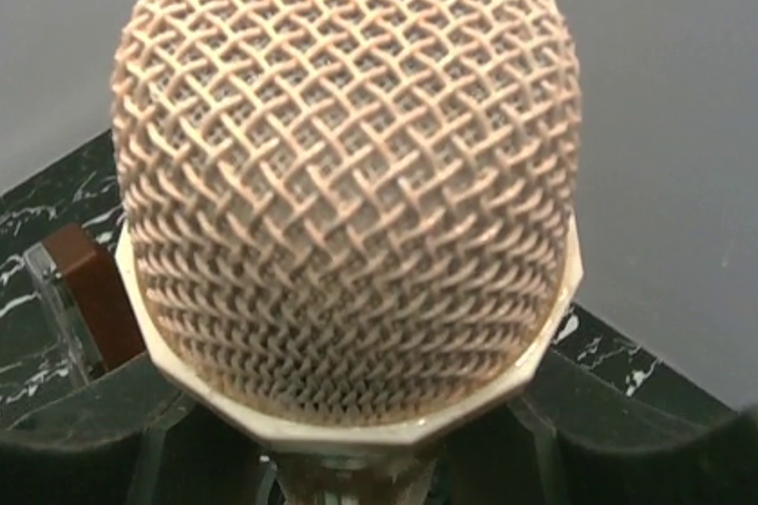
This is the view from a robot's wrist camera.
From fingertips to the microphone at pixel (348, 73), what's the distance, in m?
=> The fingertips are 0.090 m from the microphone at pixel (348, 73).
